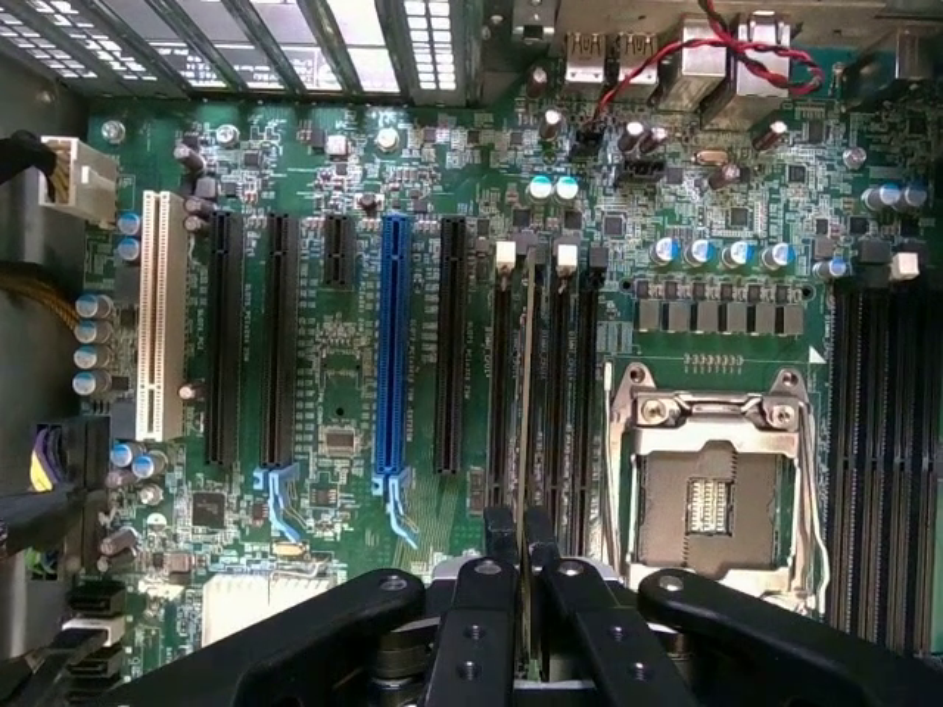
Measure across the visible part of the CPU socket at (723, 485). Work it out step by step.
Physical size ≈ 6.7 cm
Endpoints: (630, 482), (814, 489)
Apparent size = √((814 − 630)² + (489 − 482)²) = 184 px
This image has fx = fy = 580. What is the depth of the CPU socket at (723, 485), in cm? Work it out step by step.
Distance = focal length × physical size ÷ apparent size = 580 × 6.7 ÷ 184 = 21.1 cm
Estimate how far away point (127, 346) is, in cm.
20.9
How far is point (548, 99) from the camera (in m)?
0.209
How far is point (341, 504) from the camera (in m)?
0.210
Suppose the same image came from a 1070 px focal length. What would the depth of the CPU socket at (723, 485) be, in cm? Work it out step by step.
Distance = focal length × physical size ÷ apparent size = 1070 × 6.7 ÷ 184 = 39.0 cm
